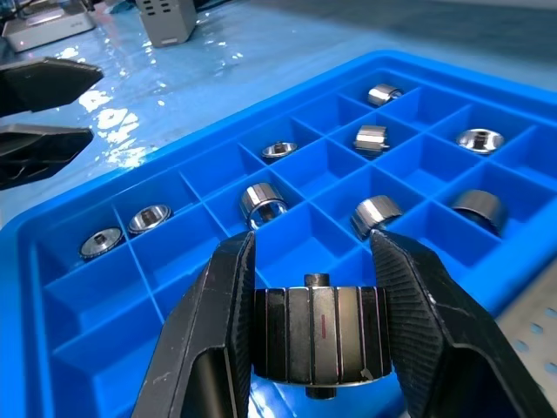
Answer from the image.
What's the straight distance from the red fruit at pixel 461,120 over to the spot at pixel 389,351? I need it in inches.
no red fruit in view

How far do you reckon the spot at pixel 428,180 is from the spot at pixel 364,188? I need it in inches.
2.2

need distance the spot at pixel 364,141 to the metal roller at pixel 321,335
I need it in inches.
8.5

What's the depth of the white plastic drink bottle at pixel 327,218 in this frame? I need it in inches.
white plastic drink bottle not visible

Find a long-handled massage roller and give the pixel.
not visible

